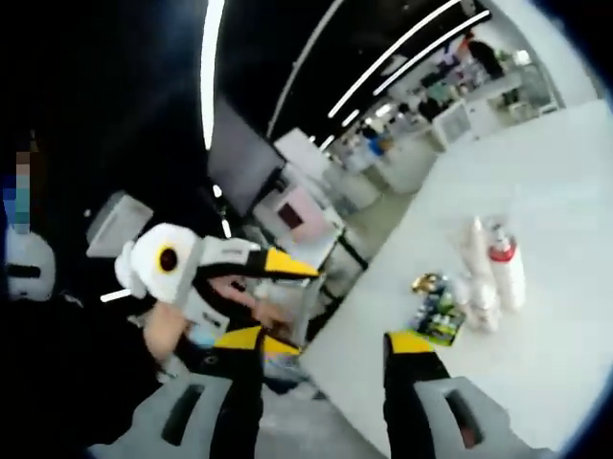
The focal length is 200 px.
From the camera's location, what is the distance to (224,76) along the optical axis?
173.1 centimetres

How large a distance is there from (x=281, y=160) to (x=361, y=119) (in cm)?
473.8

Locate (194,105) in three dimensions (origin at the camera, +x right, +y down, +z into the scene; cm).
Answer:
(-149.1, -161.1, 171.1)

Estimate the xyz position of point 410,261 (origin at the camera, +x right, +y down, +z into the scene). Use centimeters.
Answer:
(25.2, 6.2, 51.9)

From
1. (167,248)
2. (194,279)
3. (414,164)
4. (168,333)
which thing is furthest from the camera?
(414,164)

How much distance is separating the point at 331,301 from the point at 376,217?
6.026 feet

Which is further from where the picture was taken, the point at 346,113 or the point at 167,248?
the point at 346,113

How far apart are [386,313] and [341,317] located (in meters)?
0.164

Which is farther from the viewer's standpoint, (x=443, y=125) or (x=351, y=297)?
(x=443, y=125)

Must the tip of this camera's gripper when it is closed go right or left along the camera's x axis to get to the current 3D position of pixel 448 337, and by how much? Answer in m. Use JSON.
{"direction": "right", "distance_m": 0.205}

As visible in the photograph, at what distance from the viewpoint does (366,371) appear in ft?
1.102

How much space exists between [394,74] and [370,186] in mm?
2847

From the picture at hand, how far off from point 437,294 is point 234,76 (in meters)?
3.008

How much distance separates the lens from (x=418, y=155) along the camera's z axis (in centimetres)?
227.3

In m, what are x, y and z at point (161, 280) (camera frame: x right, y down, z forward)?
(-0.143, 0.038, 0.141)

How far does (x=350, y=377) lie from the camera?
1.154 feet

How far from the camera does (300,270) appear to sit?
0.578 feet

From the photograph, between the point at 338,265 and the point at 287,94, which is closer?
the point at 338,265

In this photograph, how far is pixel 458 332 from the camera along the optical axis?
0.833 feet

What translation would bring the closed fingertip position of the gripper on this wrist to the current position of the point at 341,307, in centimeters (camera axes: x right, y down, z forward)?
(5.9, 15.7, 47.8)

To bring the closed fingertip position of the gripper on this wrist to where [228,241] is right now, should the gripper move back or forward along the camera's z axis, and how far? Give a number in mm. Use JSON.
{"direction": "forward", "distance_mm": 71}

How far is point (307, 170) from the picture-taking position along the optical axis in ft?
14.335

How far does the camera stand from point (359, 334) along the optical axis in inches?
17.67

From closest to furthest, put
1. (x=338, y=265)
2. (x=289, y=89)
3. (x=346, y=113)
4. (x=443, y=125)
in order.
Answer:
(x=443, y=125) → (x=338, y=265) → (x=289, y=89) → (x=346, y=113)

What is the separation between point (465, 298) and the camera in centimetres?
20.9

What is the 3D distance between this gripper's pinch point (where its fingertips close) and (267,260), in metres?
0.086

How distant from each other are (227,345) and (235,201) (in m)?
0.991
